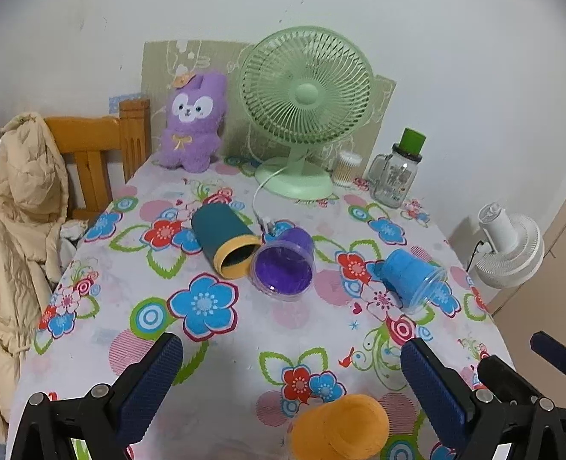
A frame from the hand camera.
Pixel (94, 239) sits 33.5 centimeters from the camera.
Measured from the camera, the farther of pixel (254, 112) and pixel (239, 375) is pixel (254, 112).
The distance from the camera to pixel (323, 274) is 36.9 centimeters.
Of pixel (81, 187) and pixel (137, 79), the camera is farther from pixel (81, 187).
Judging by eye, pixel (178, 307) is 28.1 centimeters from the camera.
The real-world distance between pixel (94, 239) and pixel (178, 307) is approximately 19.6 centimeters.
